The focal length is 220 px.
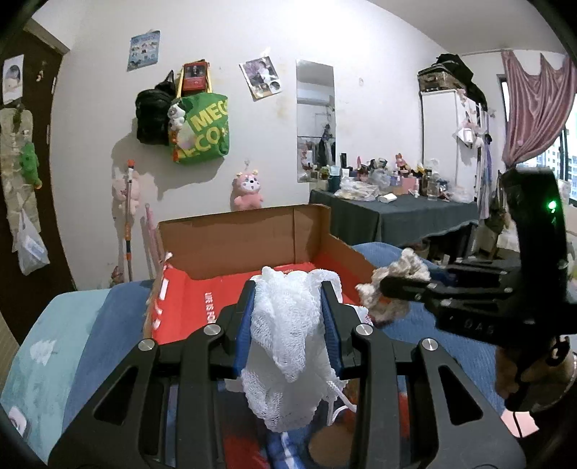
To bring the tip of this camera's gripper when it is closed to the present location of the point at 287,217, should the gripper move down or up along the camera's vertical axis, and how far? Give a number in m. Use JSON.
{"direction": "up", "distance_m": 0.061}

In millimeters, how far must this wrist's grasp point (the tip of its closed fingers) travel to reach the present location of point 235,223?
330

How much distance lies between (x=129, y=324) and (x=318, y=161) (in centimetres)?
142.3

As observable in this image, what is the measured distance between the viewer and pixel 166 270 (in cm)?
38.4

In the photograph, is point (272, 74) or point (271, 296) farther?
point (272, 74)

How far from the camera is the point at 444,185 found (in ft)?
4.29

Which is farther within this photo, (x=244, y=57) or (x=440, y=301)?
(x=244, y=57)

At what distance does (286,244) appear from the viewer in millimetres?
492

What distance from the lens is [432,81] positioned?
4.523 ft

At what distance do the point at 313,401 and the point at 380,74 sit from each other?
2.07 meters

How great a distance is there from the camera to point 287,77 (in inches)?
47.59

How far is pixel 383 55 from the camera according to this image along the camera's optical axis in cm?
136.7

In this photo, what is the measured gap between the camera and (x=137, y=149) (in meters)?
1.03

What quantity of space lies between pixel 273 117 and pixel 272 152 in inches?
8.84

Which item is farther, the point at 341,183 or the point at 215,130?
the point at 341,183

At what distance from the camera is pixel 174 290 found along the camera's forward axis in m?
0.35

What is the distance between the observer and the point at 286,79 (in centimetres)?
121.2

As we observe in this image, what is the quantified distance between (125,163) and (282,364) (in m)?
1.41

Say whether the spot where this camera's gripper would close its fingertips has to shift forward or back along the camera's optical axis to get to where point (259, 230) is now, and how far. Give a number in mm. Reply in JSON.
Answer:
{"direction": "forward", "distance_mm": 332}

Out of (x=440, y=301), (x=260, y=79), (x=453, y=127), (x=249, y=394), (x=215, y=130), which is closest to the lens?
(x=249, y=394)

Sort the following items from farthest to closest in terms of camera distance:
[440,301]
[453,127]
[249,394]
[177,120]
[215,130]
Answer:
[453,127] → [215,130] → [177,120] → [440,301] → [249,394]

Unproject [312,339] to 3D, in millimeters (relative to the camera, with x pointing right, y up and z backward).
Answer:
(12, -50, -93)

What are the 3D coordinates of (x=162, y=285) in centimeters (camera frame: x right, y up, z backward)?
(-21.5, -9.6, -33.5)

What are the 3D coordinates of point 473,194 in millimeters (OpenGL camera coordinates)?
(1783, 337, -1543)

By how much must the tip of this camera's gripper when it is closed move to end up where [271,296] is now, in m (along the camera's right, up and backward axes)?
(-0.007, 0.002, 0.024)

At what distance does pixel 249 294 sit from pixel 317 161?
1.46 m

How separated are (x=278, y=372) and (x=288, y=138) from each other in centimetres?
141.5
